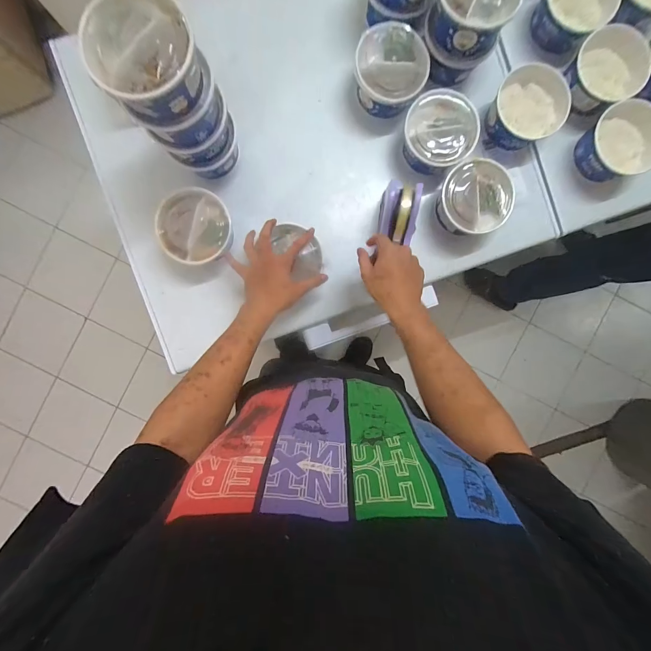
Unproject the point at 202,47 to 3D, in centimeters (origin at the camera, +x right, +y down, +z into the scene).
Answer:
(-21.5, -48.9, 56.8)

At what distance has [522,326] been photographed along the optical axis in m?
1.47

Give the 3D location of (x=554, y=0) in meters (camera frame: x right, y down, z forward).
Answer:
(0.414, -0.588, 0.586)

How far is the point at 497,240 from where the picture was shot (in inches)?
26.23

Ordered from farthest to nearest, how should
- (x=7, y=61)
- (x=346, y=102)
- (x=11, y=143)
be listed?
1. (x=11, y=143)
2. (x=7, y=61)
3. (x=346, y=102)

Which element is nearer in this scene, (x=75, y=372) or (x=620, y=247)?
(x=620, y=247)

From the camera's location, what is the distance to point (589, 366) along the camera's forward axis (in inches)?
57.11

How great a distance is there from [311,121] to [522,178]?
0.44 m

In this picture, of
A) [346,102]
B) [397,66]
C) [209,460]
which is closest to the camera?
[209,460]

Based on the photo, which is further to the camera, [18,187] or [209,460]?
[18,187]

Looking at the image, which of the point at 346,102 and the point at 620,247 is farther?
the point at 620,247

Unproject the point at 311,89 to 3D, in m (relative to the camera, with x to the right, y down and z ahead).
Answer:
(-0.027, -0.446, 0.613)

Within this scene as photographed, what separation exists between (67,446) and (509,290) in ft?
7.18

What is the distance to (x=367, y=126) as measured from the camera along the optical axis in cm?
61.7

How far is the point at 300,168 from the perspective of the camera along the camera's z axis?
0.64 m

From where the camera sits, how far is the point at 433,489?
0.22m

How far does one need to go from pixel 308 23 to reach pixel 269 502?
0.77 meters

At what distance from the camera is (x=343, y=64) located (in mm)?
605

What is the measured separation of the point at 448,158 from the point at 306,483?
1.918ft

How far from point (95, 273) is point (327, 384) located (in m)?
1.58

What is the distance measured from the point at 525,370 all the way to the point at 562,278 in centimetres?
45.1

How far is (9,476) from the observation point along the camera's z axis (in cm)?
159.0

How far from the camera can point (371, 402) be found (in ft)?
1.17
